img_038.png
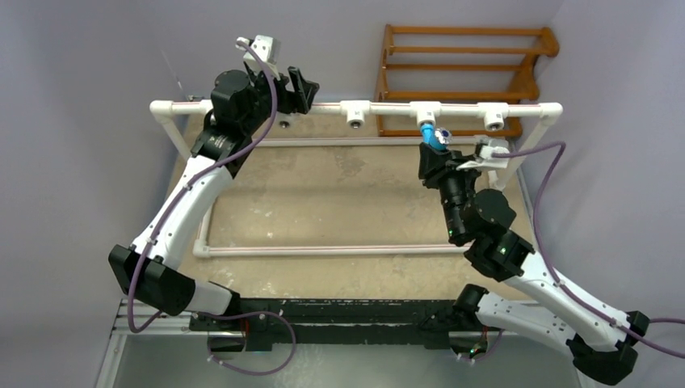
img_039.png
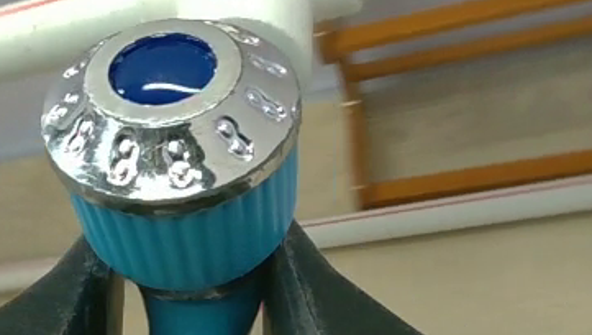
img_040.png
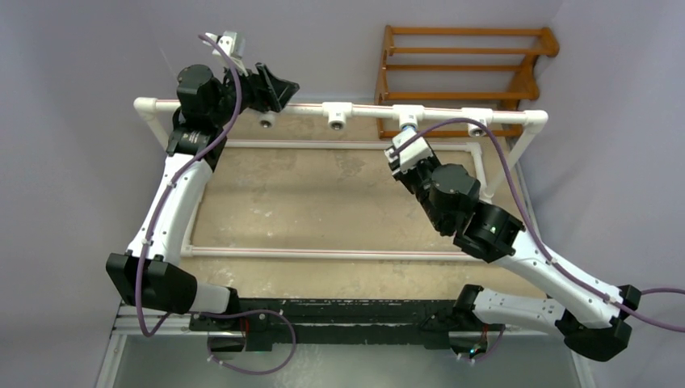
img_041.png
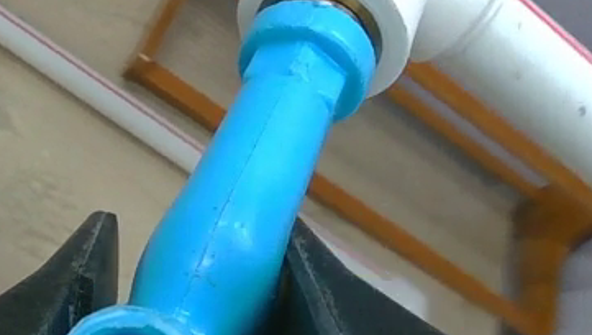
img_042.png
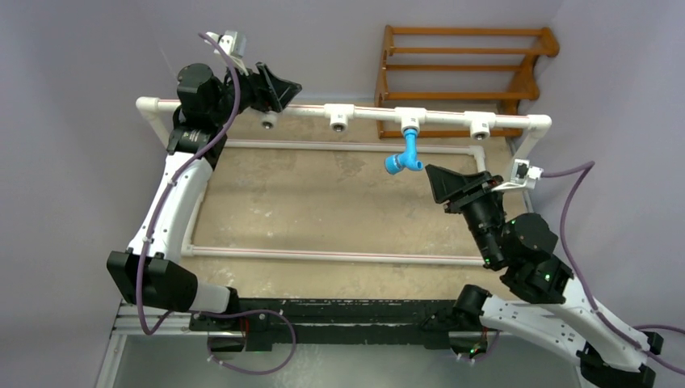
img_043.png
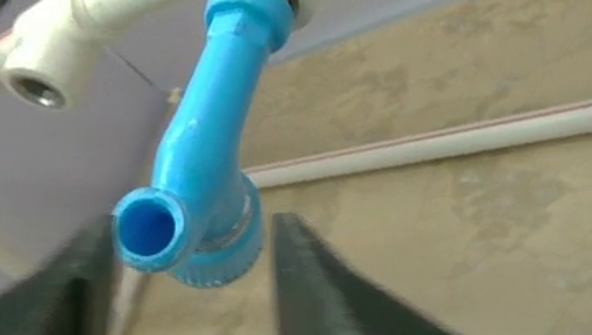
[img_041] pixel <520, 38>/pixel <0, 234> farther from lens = pixel <0, 234>
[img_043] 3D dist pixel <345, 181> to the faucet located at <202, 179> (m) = 0.561
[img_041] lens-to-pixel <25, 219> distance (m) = 0.488
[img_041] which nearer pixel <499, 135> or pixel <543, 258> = pixel <499, 135>
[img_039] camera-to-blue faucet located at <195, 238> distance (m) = 0.093
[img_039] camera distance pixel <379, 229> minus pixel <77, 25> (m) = 0.390
